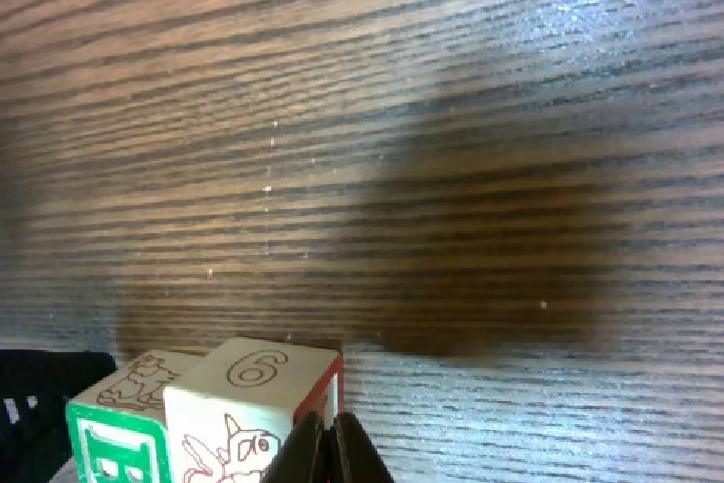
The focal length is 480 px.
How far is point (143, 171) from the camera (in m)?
0.12
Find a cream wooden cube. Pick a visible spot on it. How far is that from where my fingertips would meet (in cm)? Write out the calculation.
Where the fingertips would meet: at (324, 438), depth ≈ 9.5 cm
Cream wooden cube: at (262, 382), depth ≈ 10.2 cm
Ahead = object depth − fingertip depth = 10.2 − 9.5 = 0.7 cm
Right of the fingertips ≈ -1.3 cm
Down from the fingertips ≈ -0.9 cm
Straight-line distance = √(ahead² + right² + down²) = √(0.7² + (-1.3)² + (-0.9)²) = 1.7 cm
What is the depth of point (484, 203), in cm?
9.7
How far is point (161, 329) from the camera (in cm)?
13.6
